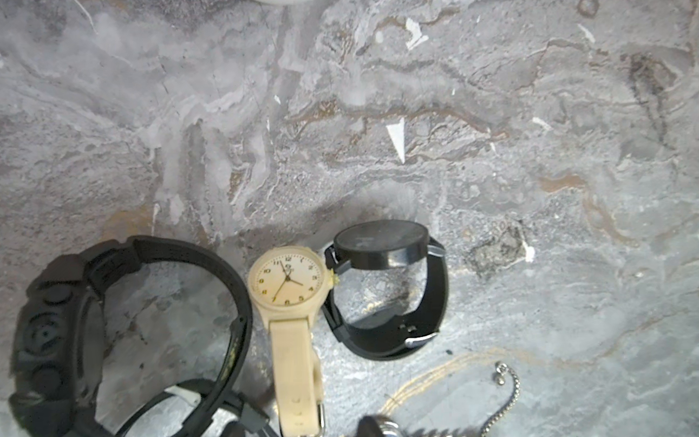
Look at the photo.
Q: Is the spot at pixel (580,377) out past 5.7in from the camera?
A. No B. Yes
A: B. Yes
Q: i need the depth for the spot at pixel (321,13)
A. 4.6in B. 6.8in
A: B. 6.8in
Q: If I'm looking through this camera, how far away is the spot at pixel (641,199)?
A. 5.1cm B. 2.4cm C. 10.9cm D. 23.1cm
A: D. 23.1cm
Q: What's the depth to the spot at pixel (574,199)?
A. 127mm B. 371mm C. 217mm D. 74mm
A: C. 217mm
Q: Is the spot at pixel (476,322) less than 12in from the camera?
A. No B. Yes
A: B. Yes
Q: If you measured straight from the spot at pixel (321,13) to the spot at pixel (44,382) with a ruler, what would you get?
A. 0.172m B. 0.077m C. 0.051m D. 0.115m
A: A. 0.172m
